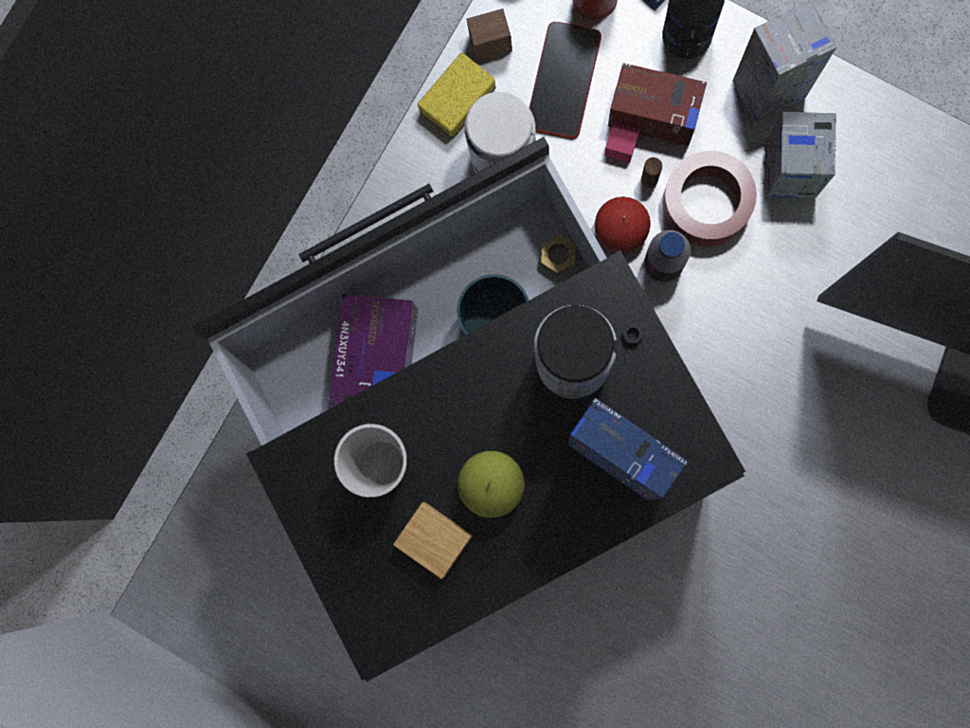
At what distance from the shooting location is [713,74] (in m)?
1.645

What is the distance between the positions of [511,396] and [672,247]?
13.30 inches

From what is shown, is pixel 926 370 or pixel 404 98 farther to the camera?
pixel 404 98

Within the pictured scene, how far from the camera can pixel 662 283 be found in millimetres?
1618

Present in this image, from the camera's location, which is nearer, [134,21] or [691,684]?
[134,21]

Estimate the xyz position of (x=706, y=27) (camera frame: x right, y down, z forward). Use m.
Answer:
(0.276, -0.418, 1.549)

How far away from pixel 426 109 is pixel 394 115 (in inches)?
29.70

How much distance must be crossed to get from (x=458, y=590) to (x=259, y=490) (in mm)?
446

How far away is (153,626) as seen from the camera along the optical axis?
160.6 centimetres

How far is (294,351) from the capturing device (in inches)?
57.62

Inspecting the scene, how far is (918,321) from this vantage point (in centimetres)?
144.5

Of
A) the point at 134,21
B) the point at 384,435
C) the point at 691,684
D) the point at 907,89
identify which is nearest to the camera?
the point at 384,435

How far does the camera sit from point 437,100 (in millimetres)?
1627

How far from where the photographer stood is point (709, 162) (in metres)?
1.584

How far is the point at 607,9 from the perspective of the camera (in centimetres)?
163.9

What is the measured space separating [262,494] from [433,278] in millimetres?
385

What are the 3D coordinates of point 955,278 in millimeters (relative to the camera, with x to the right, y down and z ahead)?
(463, -84, 1225)
